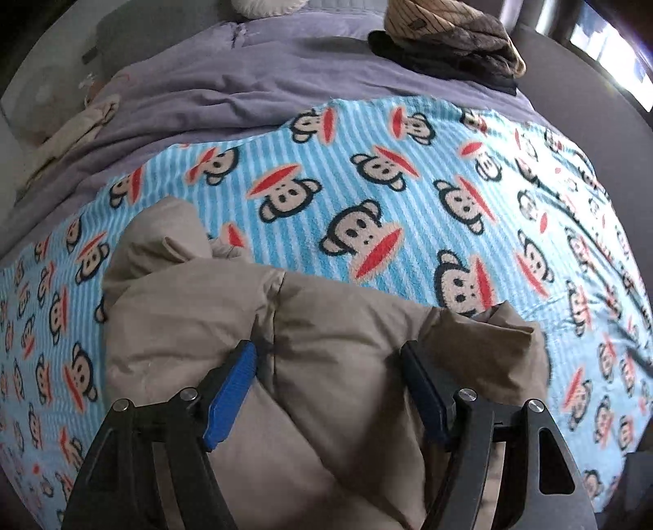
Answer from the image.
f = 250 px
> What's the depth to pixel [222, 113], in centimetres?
Roughly 31.8 centimetres.
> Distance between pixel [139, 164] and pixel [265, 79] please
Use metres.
Roughly 0.291 metres.
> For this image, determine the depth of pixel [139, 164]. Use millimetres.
Roughly 295 millimetres.
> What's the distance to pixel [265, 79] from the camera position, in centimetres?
Roughly 37.6 centimetres.
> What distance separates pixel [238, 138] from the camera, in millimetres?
Roughly 316 millimetres.
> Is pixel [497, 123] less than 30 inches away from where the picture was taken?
Yes.
